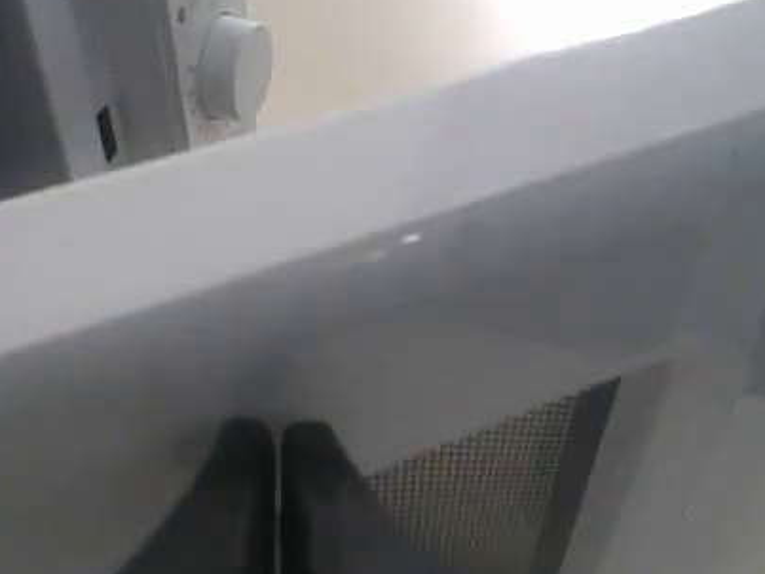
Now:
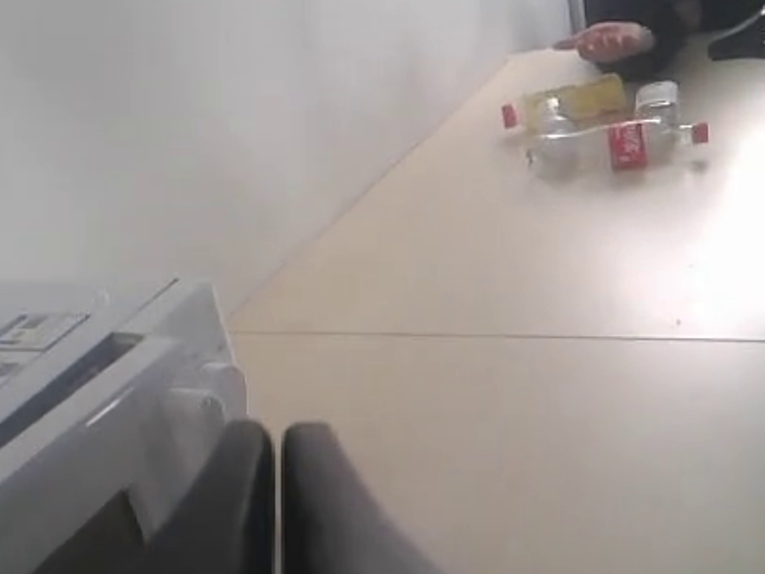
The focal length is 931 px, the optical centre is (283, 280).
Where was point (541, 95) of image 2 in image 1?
out of view
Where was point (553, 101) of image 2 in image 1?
out of view
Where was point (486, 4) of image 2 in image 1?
out of view
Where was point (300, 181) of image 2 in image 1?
out of view
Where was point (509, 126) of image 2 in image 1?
out of view
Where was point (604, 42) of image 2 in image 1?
out of view
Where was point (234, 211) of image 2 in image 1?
out of view
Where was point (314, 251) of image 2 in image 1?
out of view
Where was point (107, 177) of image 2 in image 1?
out of view
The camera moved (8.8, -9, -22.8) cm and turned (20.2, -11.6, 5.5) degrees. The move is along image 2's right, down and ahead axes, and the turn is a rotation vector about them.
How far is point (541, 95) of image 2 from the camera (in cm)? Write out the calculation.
Same point in image 1: out of view, so can't triangulate
Depth ≈ 156.5 cm
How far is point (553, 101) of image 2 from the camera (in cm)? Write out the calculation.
Same point in image 1: out of view, so can't triangulate
Depth ≈ 153.9 cm
